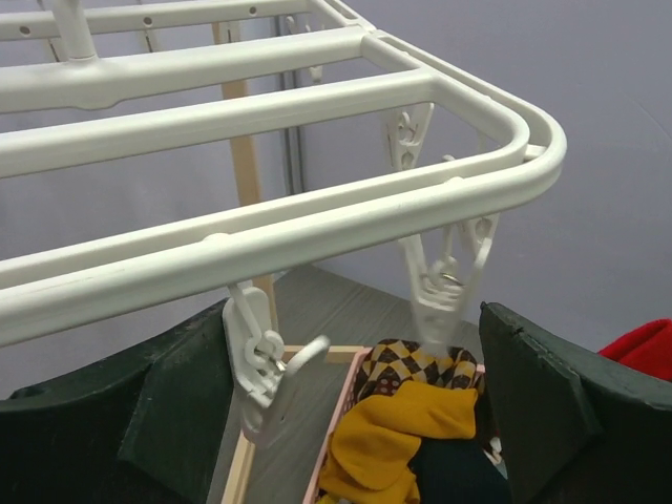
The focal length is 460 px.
In 3D, how far are the fingertips from the red sock?
Answer:
13.1 cm from the fingertips.
